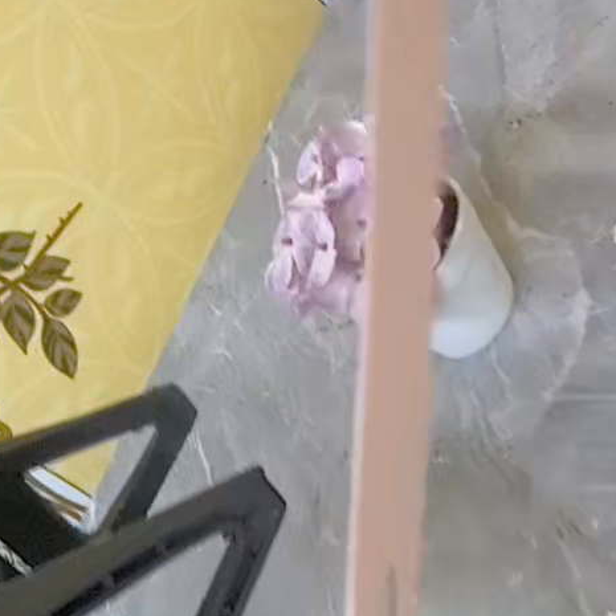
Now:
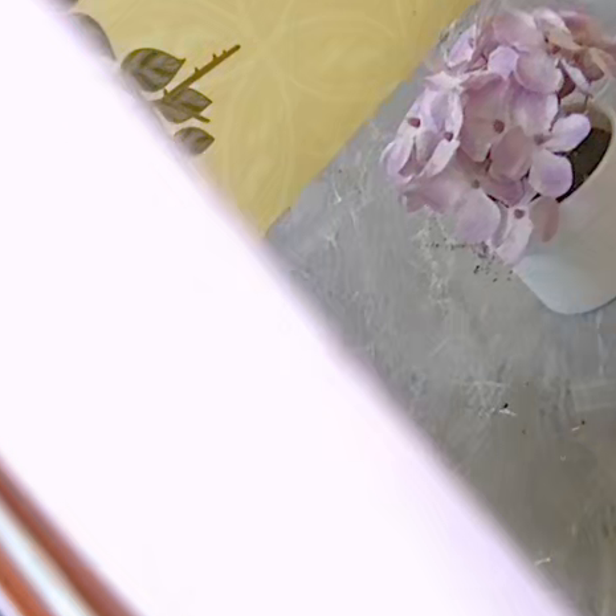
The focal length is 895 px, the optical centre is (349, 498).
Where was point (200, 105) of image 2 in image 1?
[61, 267]
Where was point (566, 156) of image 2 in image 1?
[432, 235]
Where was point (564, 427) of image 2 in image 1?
[495, 455]
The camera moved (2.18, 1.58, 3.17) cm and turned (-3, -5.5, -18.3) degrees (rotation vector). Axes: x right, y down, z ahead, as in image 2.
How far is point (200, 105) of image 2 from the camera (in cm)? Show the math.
In image 1: (61, 267)
Lens distortion: small, but non-square pixels can throw off triangulation
Depth ≈ 62.5 cm
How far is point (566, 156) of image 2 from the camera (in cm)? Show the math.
In image 1: (432, 235)
Lens distortion: small, but non-square pixels can throw off triangulation
Depth ≈ 33.4 cm
